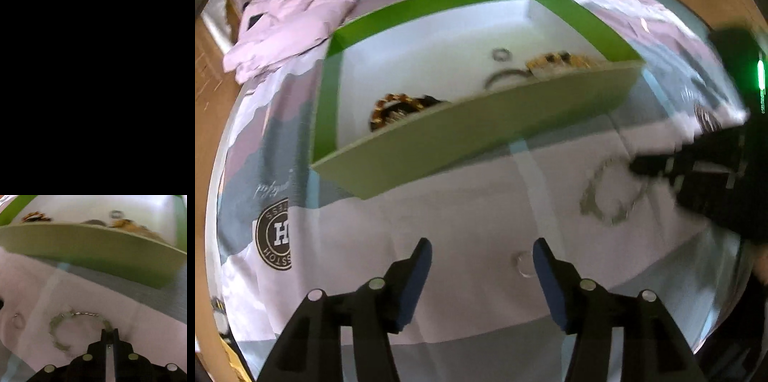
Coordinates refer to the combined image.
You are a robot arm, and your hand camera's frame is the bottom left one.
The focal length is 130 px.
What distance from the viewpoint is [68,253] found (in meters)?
0.14

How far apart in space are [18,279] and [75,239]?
121 mm

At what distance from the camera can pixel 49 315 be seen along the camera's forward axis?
14.0 centimetres

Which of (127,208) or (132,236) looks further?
(127,208)

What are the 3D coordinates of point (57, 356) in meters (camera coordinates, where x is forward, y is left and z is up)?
(0.121, 0.043, -0.075)

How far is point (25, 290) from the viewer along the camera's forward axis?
0.16m

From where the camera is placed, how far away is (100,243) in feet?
0.33

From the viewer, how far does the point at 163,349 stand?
0.350 feet

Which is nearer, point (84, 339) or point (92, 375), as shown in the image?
point (92, 375)

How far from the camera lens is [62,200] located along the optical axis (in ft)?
0.76

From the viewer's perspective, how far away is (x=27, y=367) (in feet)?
0.39

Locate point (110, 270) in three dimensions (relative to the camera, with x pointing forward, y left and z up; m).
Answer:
(0.138, -0.019, 0.020)

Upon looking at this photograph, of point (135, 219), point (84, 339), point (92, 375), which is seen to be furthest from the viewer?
point (135, 219)

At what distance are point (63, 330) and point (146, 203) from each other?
0.27 metres

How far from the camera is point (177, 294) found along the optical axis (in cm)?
12.6

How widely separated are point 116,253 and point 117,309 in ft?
0.20

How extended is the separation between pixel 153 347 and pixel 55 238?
14.9 cm
